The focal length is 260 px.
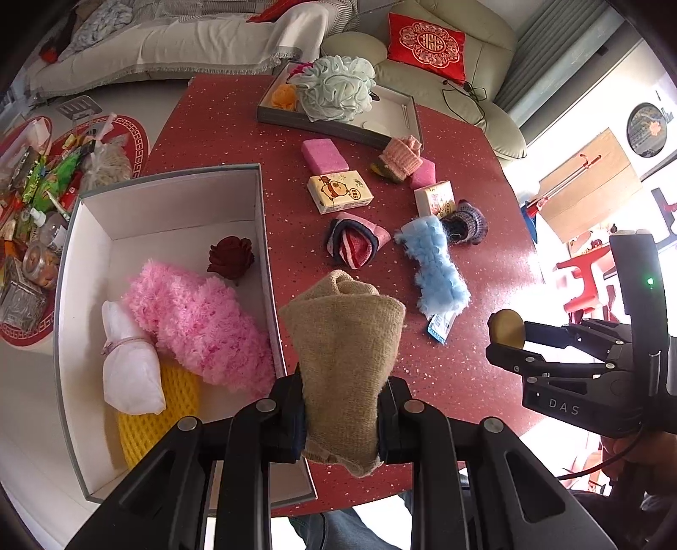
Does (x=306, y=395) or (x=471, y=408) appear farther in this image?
(x=471, y=408)

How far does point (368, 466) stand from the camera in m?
0.07

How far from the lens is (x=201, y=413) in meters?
0.21

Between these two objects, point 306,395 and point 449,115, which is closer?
point 306,395

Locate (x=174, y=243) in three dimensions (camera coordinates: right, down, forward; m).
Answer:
(-0.198, -0.054, 0.261)

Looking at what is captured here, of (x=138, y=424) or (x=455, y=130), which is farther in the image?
(x=455, y=130)

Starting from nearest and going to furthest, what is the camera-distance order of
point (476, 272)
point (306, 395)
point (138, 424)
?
point (306, 395) < point (138, 424) < point (476, 272)

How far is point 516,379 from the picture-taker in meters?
0.35

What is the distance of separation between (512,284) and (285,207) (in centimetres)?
41.1

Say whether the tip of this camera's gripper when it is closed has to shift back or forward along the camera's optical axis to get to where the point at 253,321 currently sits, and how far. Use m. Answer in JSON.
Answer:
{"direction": "forward", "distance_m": 0.093}

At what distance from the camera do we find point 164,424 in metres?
0.17

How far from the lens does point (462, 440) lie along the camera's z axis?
0.07m

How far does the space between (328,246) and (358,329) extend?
23.3cm

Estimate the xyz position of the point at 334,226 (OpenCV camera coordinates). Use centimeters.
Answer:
(-0.7, -7.7, 31.3)

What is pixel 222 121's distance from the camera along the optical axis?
13.35 inches

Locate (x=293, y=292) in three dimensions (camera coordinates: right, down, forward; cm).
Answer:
(-5.3, 0.4, 29.0)

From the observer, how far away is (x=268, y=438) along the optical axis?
67 millimetres

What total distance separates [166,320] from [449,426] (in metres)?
0.21

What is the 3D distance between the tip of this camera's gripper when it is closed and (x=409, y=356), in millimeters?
202

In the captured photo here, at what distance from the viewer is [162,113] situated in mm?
867

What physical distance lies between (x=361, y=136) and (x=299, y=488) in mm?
465

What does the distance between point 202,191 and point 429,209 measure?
30.1 centimetres

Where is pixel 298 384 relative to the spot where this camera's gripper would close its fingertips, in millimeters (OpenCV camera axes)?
(-15, 0, -41)

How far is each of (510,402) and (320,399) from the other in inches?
16.04

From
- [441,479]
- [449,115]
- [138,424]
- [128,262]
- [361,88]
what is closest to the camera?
[441,479]

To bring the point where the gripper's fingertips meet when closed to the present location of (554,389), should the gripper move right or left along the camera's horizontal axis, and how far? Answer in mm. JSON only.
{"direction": "right", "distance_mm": 120}

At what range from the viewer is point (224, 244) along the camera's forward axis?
0.24 metres
